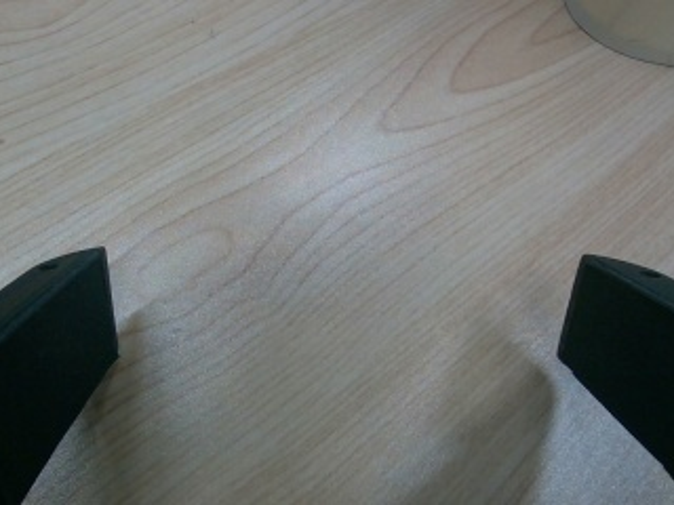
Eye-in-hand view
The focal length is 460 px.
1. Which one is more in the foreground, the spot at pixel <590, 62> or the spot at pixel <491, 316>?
spot at pixel <491, 316>
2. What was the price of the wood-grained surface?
The price cannot be determined from the photo.
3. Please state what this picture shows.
The picture shows a pale surface with a wood-grain pattern, viewed between two dark gripper fingers, with part of a rounded object at the top right.
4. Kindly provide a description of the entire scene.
A light surface with a wood-grain pattern fills most of the view, with a soft patch of reflected light and some shadows upon it. Two dark gripper fingers extend in from the left and right edges. At the top right corner, the curved lower edge of a pale, rounded object is partly visible.
